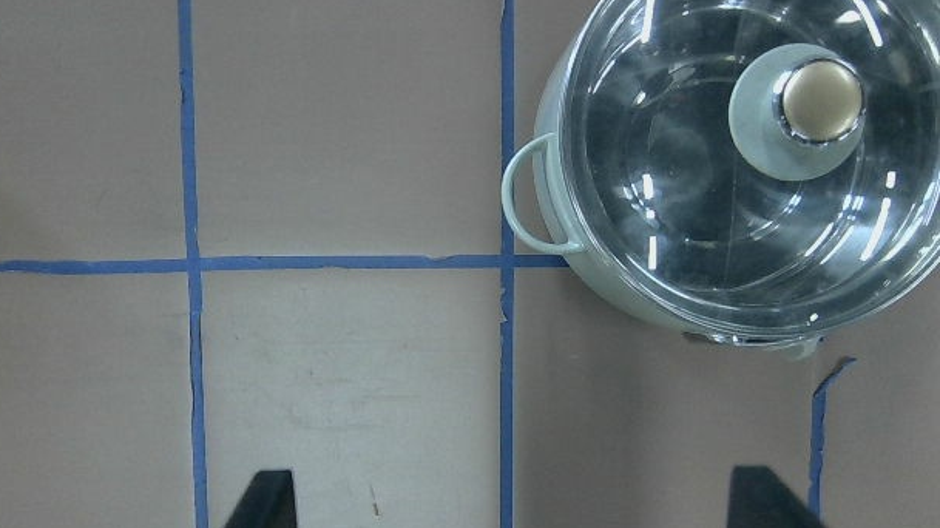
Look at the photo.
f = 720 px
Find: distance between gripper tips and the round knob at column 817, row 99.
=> Around 28.1 centimeters.
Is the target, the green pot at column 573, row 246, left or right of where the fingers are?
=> Right.
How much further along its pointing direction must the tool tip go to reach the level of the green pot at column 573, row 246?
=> Around 27.5 centimeters.
